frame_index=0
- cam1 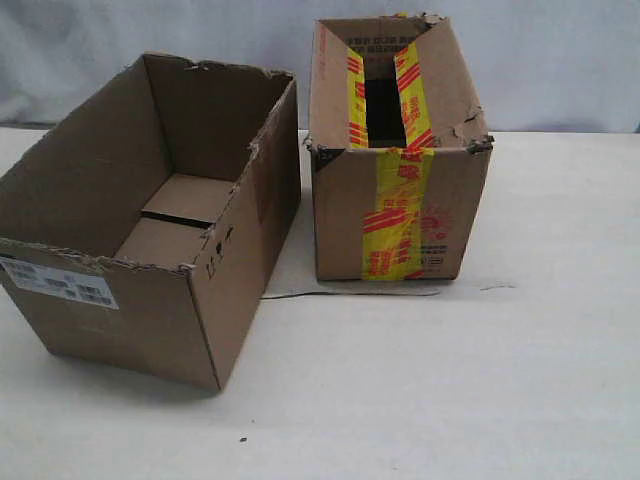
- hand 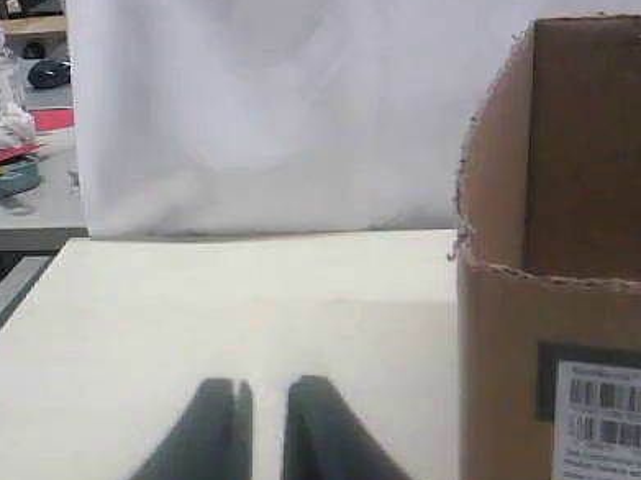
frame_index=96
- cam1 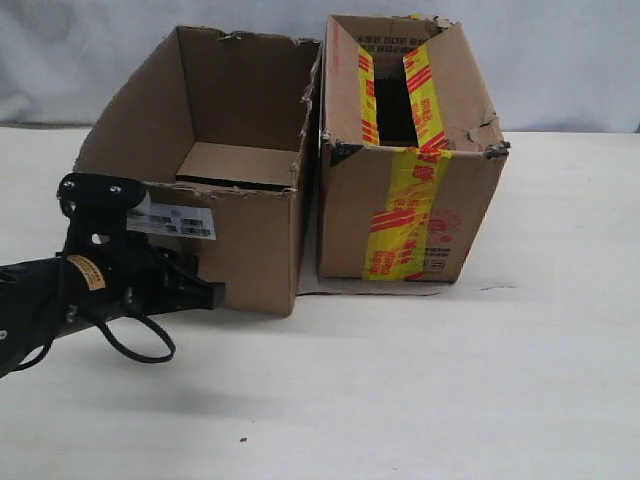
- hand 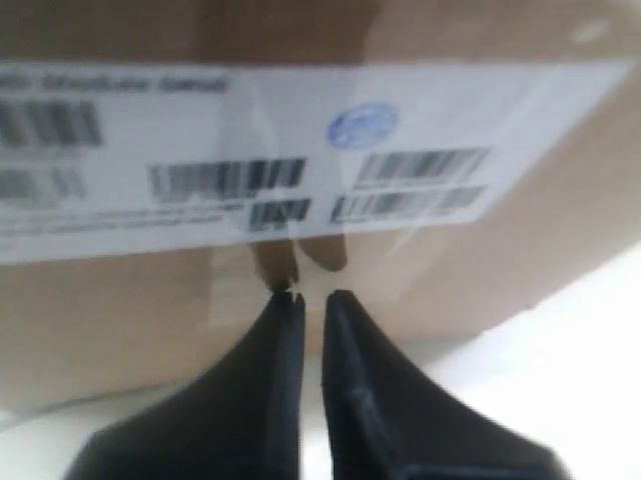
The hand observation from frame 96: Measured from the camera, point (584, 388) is 217 mm away.
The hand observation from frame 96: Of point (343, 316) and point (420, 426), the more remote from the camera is point (343, 316).
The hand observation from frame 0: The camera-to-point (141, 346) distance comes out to 554 mm.
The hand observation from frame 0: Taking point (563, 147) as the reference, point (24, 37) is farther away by 2582 mm.
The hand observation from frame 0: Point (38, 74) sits 1358 mm from the camera.
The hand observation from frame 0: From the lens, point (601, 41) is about 450 mm away.
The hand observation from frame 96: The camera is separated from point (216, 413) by 63 mm.
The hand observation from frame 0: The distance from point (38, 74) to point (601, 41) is 1119 mm.
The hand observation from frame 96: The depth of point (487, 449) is 55 mm.
